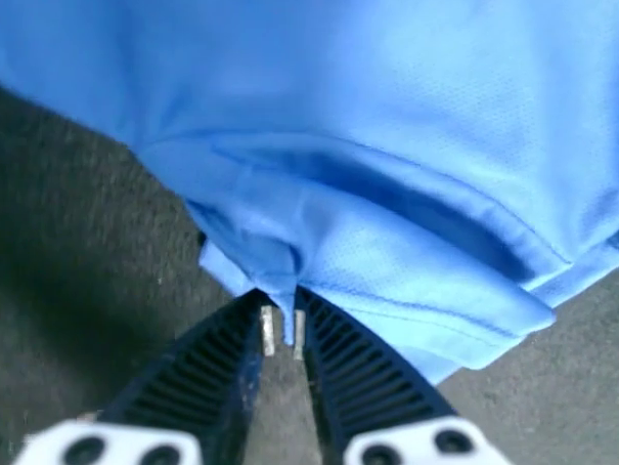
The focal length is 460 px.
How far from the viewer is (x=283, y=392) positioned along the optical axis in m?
0.203

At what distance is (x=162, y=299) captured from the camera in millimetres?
186

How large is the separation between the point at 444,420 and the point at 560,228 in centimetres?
10.1

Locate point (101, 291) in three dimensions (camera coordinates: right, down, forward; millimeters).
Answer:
(-83, 23, 185)

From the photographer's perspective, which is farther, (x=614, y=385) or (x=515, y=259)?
(x=614, y=385)

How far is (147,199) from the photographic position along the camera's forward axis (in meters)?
0.166

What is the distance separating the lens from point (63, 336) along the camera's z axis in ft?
0.642

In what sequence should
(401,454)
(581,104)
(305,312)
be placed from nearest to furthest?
(401,454) < (305,312) < (581,104)

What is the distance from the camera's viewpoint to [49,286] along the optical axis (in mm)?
184

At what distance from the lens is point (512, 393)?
20.3cm

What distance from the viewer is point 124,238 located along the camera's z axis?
17.3 centimetres

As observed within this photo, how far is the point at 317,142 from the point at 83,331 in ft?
0.423

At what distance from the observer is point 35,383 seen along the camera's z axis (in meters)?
0.208

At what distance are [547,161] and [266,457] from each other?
0.175 meters

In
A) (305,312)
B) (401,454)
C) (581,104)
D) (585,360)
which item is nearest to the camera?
(401,454)

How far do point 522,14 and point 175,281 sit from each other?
14.7 centimetres

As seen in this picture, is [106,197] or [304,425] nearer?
[106,197]

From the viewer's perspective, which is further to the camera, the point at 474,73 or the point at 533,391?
the point at 533,391

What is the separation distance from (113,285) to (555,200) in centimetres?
16.3

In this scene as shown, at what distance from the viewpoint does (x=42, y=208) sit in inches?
6.64

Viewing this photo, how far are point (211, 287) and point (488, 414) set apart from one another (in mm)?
134

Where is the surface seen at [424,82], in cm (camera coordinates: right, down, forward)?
(3.4, -4.5, 13.8)

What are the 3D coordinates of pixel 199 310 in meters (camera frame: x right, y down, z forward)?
(-0.045, 0.032, 0.188)
